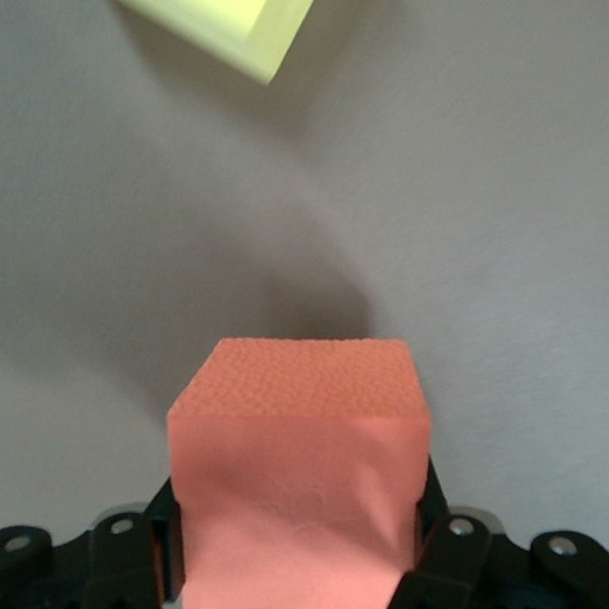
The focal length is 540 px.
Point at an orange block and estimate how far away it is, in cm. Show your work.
Location: (301, 435)
Edge pixels: (173, 479), (424, 479)
Span in pixels = 424 - 173 = 251 px
Real span ~ 5.8 cm
Depth = focal length * real span / span in pixels = 540 * 5.8 / 251 = 12.5 cm
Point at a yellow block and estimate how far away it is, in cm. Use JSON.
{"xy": [239, 4], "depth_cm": 11.6}
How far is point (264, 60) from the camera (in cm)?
15.4
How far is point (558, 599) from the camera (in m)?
0.099
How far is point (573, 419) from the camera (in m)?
0.205
